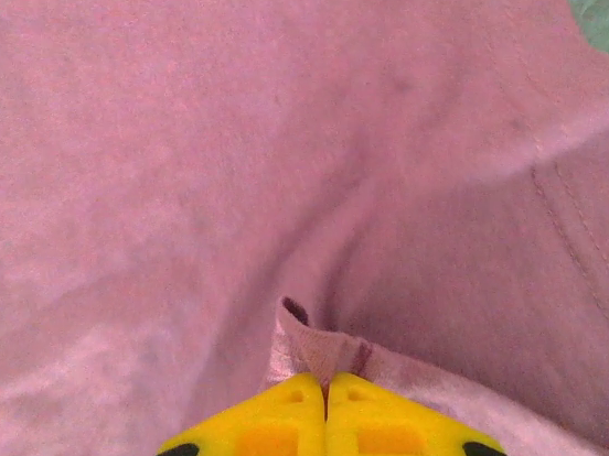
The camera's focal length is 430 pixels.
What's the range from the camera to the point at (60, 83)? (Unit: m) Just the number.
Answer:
0.139
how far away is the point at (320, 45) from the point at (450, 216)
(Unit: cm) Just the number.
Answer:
5.9
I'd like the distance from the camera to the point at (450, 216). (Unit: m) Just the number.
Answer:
0.112
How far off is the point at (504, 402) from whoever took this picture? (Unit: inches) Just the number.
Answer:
3.9
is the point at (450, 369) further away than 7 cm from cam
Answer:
yes
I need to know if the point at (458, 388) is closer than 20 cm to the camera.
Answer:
yes
